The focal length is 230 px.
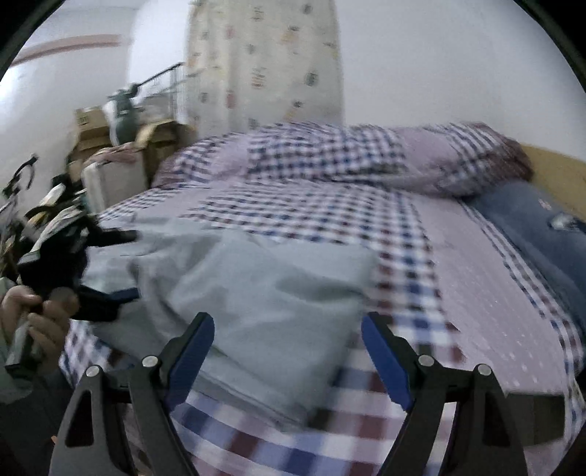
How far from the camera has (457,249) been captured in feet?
1.342

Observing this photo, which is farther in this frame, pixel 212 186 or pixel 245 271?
pixel 212 186

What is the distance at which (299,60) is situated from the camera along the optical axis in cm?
98.8

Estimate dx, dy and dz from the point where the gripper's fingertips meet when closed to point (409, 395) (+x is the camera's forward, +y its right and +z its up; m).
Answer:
(-0.072, 0.039, -0.011)

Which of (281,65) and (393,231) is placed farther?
(281,65)

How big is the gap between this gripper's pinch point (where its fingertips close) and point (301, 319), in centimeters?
8.8

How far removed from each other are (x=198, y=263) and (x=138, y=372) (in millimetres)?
243

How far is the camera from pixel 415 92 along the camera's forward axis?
864 millimetres

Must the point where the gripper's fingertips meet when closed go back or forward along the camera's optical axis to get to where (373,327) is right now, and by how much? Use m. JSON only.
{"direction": "back", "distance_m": 0.034}

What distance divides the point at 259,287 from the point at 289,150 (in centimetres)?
76.0

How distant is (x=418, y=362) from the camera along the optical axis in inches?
2.66

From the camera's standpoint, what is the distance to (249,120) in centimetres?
128.0

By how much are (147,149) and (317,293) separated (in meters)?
1.618

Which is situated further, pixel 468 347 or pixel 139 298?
pixel 139 298

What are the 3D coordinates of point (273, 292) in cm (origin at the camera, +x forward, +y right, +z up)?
(23.1, -1.7, -3.9)

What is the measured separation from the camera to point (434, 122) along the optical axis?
906mm

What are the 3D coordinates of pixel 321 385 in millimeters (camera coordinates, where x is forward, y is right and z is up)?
(176, 29, -117)

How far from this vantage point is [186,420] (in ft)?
0.483

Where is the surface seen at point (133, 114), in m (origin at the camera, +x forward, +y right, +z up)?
(1.160, -1.188, 1.071)

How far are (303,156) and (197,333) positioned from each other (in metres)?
0.864

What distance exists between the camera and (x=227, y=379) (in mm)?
179

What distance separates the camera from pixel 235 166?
916 millimetres

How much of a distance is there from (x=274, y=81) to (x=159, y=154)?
0.922 m

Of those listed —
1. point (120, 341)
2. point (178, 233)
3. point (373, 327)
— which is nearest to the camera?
point (373, 327)

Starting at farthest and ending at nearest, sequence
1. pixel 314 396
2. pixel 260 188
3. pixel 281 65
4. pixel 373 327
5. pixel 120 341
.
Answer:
pixel 281 65 → pixel 260 188 → pixel 120 341 → pixel 314 396 → pixel 373 327

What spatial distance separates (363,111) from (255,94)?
69.1 cm

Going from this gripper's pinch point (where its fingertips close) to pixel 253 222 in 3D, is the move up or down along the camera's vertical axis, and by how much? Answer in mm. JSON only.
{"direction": "up", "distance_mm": 116}
